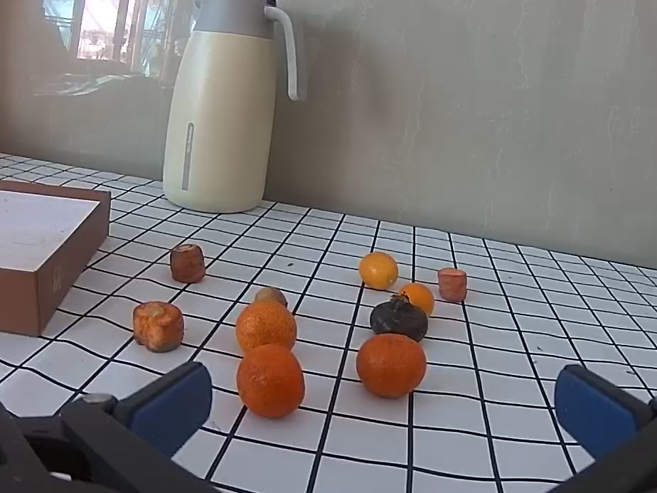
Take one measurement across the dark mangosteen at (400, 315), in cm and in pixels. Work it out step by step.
Actual span ≈ 4.2 cm
Endpoints: (372, 310), (428, 321)
Apparent span = √((428 − 372)² + (321 − 310)²) = 57 px
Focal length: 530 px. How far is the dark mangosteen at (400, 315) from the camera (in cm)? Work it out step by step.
Distance from the camera = focal length × actual span / apparent span = 530 × 4.2 / 57 = 39.1 cm
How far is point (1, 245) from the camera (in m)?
0.397
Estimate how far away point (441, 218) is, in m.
0.740
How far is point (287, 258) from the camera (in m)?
0.524
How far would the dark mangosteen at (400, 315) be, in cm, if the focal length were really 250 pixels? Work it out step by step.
Distance from the camera = focal length × actual span / apparent span = 250 × 4.2 / 57 = 18.4 cm
